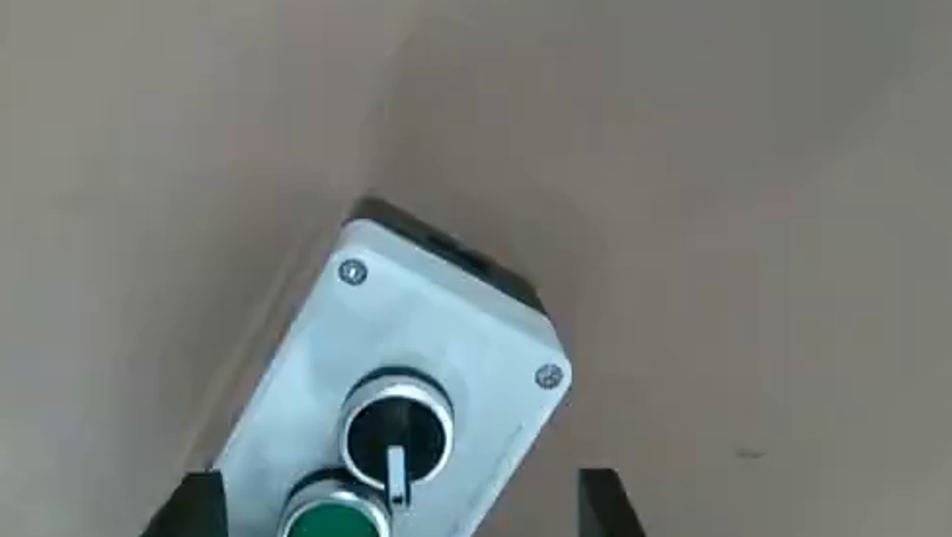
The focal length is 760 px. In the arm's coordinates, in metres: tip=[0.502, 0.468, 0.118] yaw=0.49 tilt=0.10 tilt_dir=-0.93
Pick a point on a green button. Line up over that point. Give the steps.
Green button: at (332, 536)
Spot straight below the gripper: (413, 418)
Offset right in the picture: about -0.021 m
Offset up in the picture: about -0.031 m
Picture right, in the arm's axes = (cos(yaw), sin(yaw)) = (cos(0.49), sin(0.49)) = (0.882, 0.471)
Picture up, in the arm's axes = (-sin(yaw), cos(yaw)) = (-0.471, 0.882)
Move = offset right * picture right + offset up * picture up = -0.021 * (0.882, 0.471) + (-0.031) * (-0.471, 0.882) = (-0.004, -0.037) m
New position = tip + move = (0.502, 0.468) + (-0.004, -0.037) = (0.498, 0.431) m
Distance to move = sqrt((-0.004)^2 + (-0.037)^2) = 0.037 m
Lined up before moving (within 0.02 m)? 0.037 >= 0.02, so no
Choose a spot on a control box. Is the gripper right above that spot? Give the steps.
Control box: at (418, 373)
Spot straight below the gripper: (413, 418)
Offset right in the picture: about 0.002 m
Offset up in the picture: about 0.008 m
Picture right, in the arm's axes = (cos(yaw), sin(yaw)) = (cos(0.49), sin(0.49)) = (0.882, 0.471)
Picture up, in the arm's axes = (-sin(yaw), cos(yaw)) = (-0.471, 0.882)
Move = offset right * picture right + offset up * picture up = 0.002 * (0.882, 0.471) + 0.008 * (-0.471, 0.882) = (-0.002, 0.008) m
New position = tip + move = (0.502, 0.468) + (-0.002, 0.008) = (0.500, 0.476) m
Distance to move = sqrt((-0.002)^2 + 0.008^2) = 0.008 m
Lined up (within 0.02 m)? 0.008 < 0.02, so yes
